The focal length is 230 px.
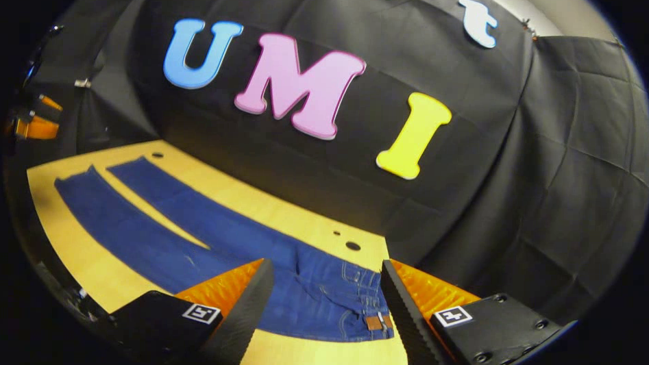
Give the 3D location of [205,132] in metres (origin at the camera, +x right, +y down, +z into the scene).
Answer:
(-0.426, -0.193, 0.679)

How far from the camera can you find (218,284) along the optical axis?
0.10 m

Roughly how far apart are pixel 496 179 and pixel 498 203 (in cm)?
10.0

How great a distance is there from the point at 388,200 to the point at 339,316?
1.544ft

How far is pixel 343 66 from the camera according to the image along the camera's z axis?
529mm

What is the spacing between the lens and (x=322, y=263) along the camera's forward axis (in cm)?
54.9

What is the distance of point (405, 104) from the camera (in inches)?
22.54

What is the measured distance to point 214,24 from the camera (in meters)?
0.48

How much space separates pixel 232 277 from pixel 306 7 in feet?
2.38

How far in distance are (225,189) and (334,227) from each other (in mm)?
411

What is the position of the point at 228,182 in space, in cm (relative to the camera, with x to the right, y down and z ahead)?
(-35.2, 0.5, 75.2)

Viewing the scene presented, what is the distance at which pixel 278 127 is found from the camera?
2.113 ft

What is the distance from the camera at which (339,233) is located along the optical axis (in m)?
0.76

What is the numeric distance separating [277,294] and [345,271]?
22.8 cm

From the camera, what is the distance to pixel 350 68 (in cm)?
53.1

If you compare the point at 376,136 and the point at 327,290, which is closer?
the point at 327,290

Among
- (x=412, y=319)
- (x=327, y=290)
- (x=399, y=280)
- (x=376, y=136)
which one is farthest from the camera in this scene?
(x=376, y=136)

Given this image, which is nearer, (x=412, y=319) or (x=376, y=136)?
(x=412, y=319)

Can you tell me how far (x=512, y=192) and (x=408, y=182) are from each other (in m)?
0.40

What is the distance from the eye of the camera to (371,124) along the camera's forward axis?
2.013 ft

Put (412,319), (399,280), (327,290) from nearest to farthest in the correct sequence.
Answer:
(412,319) < (399,280) < (327,290)

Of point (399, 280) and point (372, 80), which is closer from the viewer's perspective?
point (399, 280)

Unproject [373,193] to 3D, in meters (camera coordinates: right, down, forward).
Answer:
(0.163, 0.043, 0.724)
